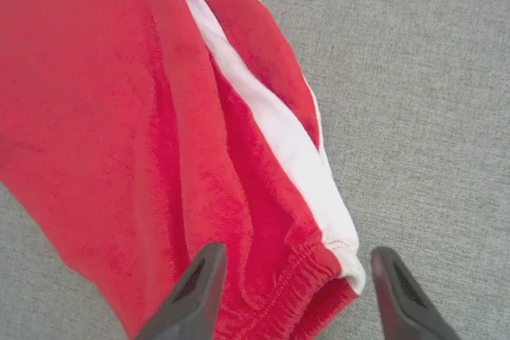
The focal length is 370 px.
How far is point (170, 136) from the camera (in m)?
0.185
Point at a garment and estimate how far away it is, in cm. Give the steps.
Location: (124, 94)
Edges: (41, 227), (281, 35)
Span in the image = sqrt((281 - 41)^2 + (227 - 35)^2) = 307 px
True span: about 16.3 cm
Depth = focal length * true span / span in the image = 370 * 16.3 / 307 = 19.6 cm
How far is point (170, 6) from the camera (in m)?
0.168
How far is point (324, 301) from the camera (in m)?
0.142
